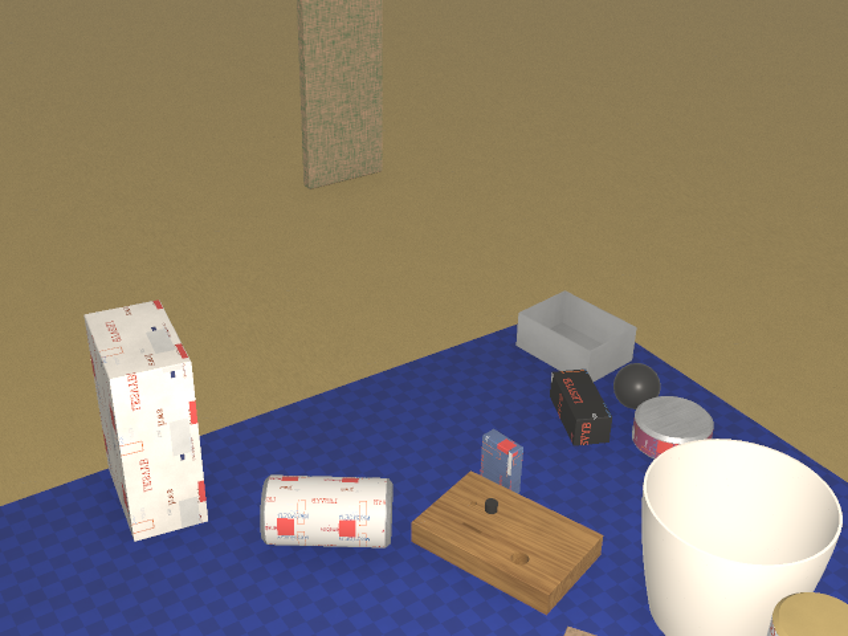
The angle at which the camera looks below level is 31 deg.
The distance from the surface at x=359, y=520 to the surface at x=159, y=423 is 8.1 inches.
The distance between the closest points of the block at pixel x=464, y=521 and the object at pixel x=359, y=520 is 0.8 inches.
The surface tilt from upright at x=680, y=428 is 90 deg.
